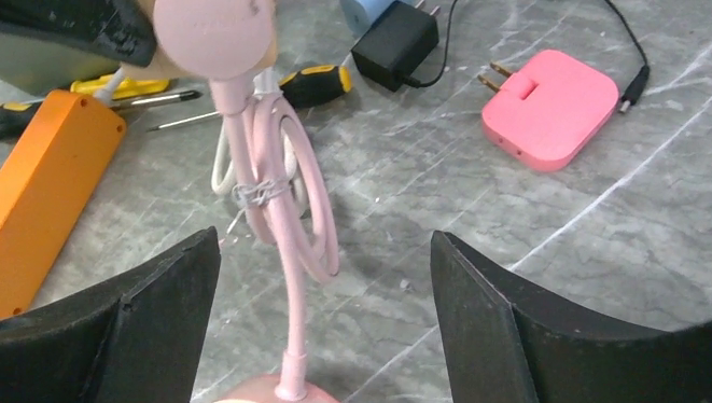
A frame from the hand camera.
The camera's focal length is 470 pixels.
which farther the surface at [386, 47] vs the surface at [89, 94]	the surface at [89, 94]
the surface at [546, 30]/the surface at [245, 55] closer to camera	the surface at [245, 55]
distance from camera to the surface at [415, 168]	28.7 centimetres
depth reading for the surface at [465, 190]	27.5 centimetres
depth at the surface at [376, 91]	31.5 centimetres
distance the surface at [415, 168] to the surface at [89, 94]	26.0 centimetres
